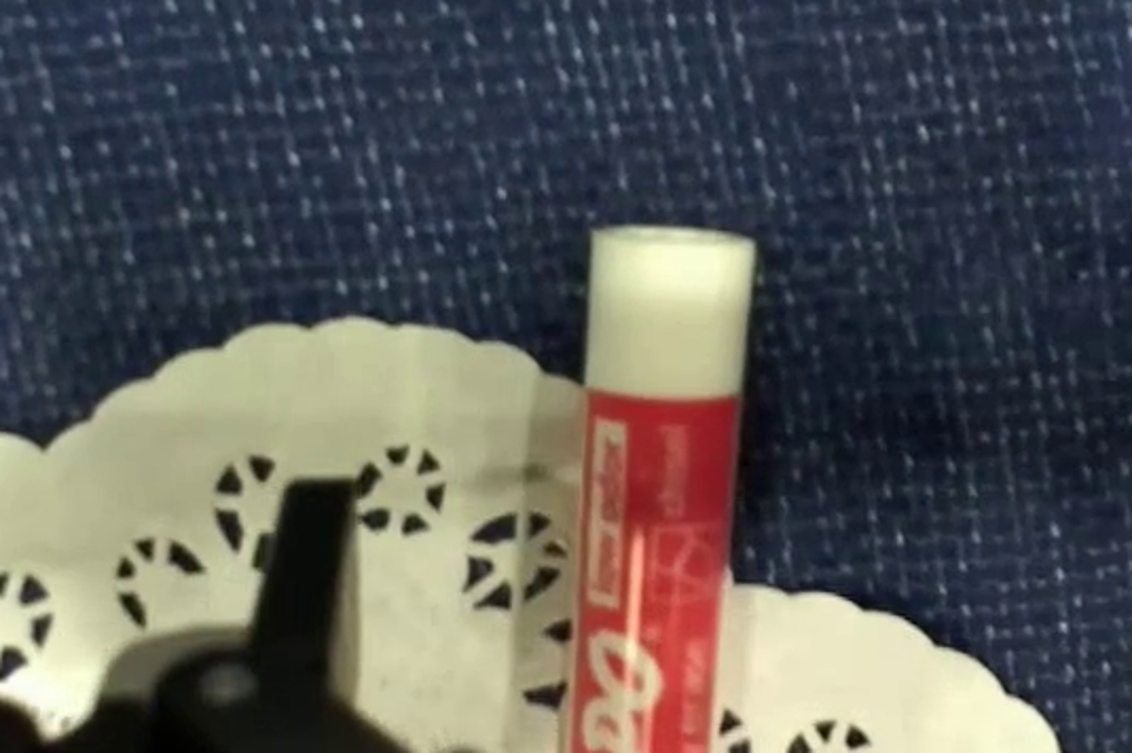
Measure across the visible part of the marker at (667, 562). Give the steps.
True size: about 1.7 cm
Opposite edges: (581, 556), (728, 567)
Size in the image = sqrt((728 - 581)^2 + (567 - 556)^2) = 147 px
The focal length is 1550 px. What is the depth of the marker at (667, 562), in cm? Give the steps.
Depth = focal length * true size / size in the image = 1550 * 1.7 / 147 = 17.9 cm
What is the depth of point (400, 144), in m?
0.181
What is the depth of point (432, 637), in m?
0.190
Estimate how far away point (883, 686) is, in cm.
19.2
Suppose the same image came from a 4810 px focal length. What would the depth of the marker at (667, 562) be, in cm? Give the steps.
Depth = focal length * true size / size in the image = 4810 * 1.7 / 147 = 55.6 cm
